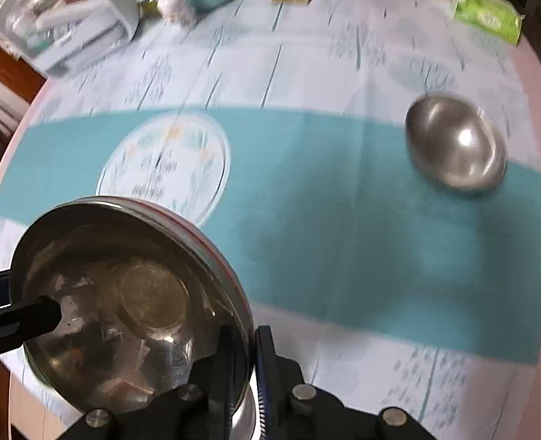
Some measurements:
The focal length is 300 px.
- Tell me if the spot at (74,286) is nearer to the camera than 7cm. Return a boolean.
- false
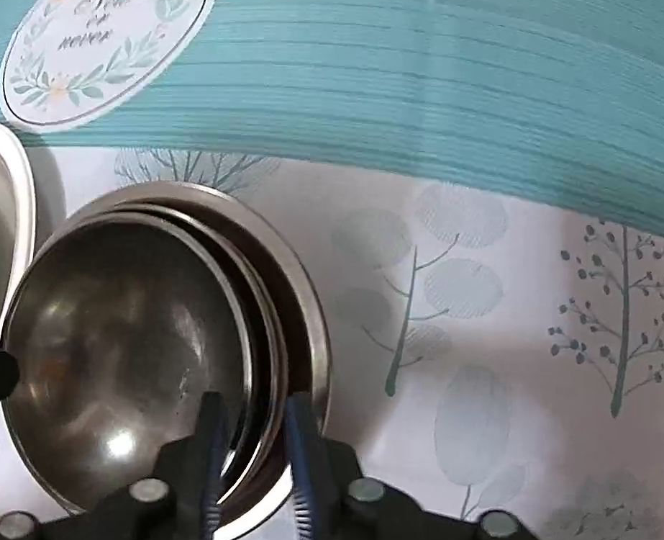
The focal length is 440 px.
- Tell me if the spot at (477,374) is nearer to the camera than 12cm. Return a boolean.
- false
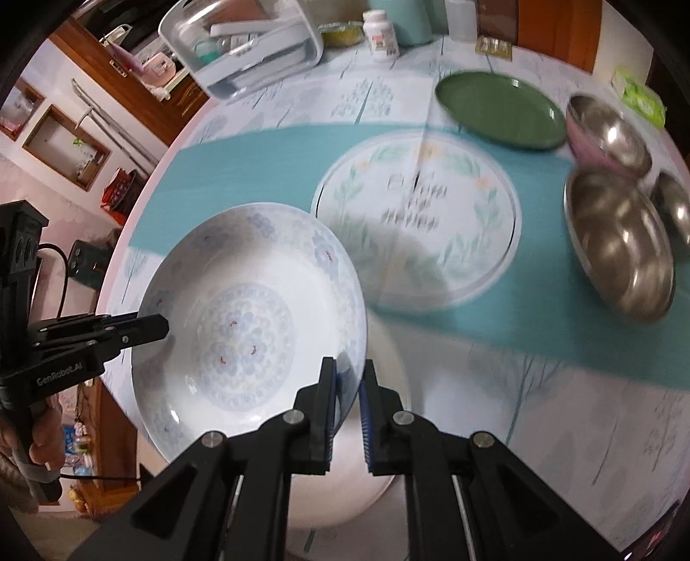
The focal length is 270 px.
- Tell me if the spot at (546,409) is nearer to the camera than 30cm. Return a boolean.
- true
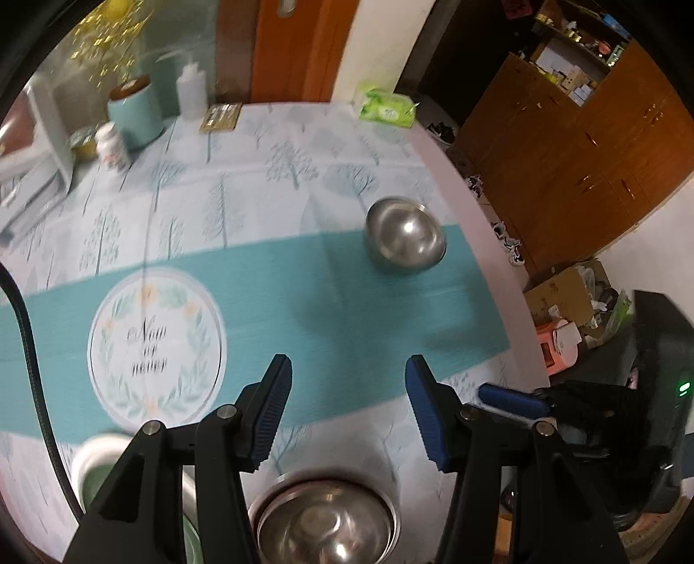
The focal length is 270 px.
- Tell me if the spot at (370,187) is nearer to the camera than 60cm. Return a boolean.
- true
